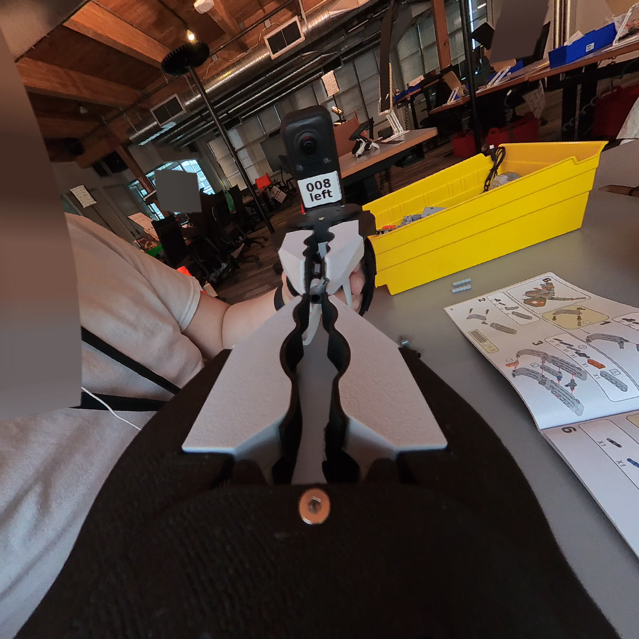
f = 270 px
[request] Along the viewing direction, how far away is the spot at pixel (229,290)? Use a full sentence.
[reply] The z-distance from the camera to the spot at pixel (229,290) is 322.8 cm.
[request] the spot at pixel (615,403) further than 40 cm from cam
Answer yes or no.
[reply] No.
[request] Which lies at a shorter distance from the camera: the spot at pixel (255,29) or the spot at pixel (631,192)? Use a full sentence.
[reply] For the spot at pixel (255,29) versus the spot at pixel (631,192), closer to the camera is the spot at pixel (631,192).
